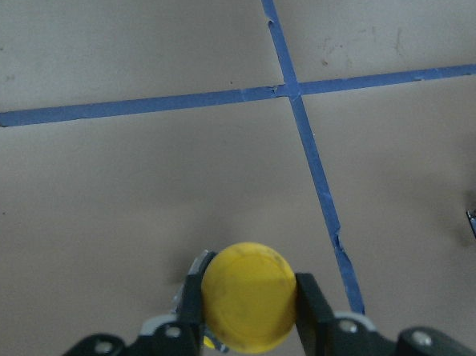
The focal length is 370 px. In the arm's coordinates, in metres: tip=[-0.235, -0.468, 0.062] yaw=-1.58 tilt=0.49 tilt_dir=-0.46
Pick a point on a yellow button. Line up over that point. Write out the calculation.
Yellow button: pixel (248, 284)
Going straight down, the gripper lands at: (249, 300)
Error right in the image: about -0.006 m
Error up in the image: about 0.006 m
Image right, in the arm's axes = (cos(yaw), sin(yaw)) = (cos(-1.58), sin(-1.58)) = (-0.009, -1.000)
Image up, in the arm's axes = (-sin(yaw), cos(yaw)) = (1.000, -0.009)
Move = error right * image right + error up * image up = -0.006 * (-0.009, -1.000) + 0.006 * (1.000, -0.009) = (0.006, 0.006) m
Target = tip + move = (-0.235, -0.468) + (0.006, 0.006) = (-0.229, -0.462) m
Length of the move = sqrt(0.006^2 + 0.006^2) = 0.008 m
Already lined up (within 0.02 m)? 0.008 < 0.02, so yes
